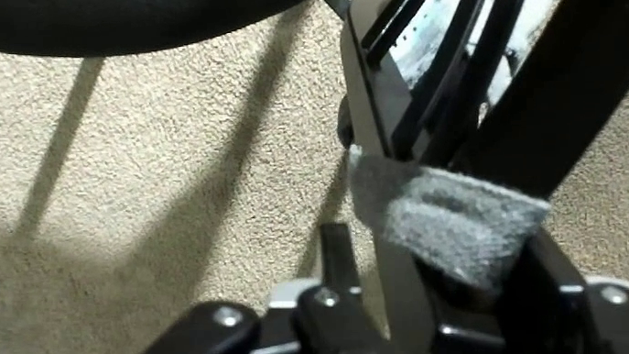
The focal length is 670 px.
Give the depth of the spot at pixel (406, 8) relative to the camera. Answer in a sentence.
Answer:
Seen from the camera, the spot at pixel (406, 8) lies at a depth of 362 millimetres.
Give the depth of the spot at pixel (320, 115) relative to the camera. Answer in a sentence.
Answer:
Seen from the camera, the spot at pixel (320, 115) lies at a depth of 1074 millimetres.
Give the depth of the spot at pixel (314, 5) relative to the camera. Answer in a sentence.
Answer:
Seen from the camera, the spot at pixel (314, 5) lies at a depth of 1019 millimetres.
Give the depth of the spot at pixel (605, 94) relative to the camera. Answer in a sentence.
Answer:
Seen from the camera, the spot at pixel (605, 94) lies at a depth of 148 millimetres.
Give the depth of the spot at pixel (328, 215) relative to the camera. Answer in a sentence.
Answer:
Seen from the camera, the spot at pixel (328, 215) lies at a depth of 1130 millimetres.
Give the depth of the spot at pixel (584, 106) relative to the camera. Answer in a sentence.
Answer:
Seen from the camera, the spot at pixel (584, 106) lies at a depth of 151 millimetres.
